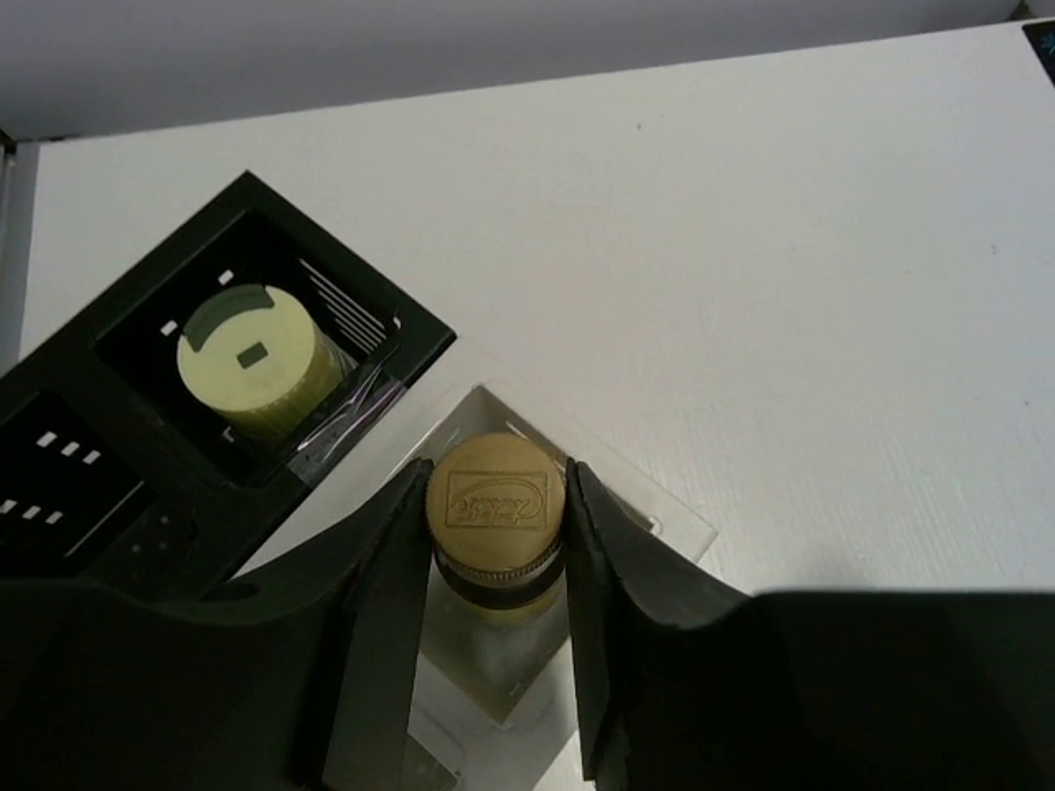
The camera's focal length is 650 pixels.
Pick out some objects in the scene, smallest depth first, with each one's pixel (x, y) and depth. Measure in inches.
1. clear plastic tray: [501, 686], 7.4 in
2. clear plastic wrapper: [375, 391], 8.4 in
3. black plastic basket: [116, 473], 10.6 in

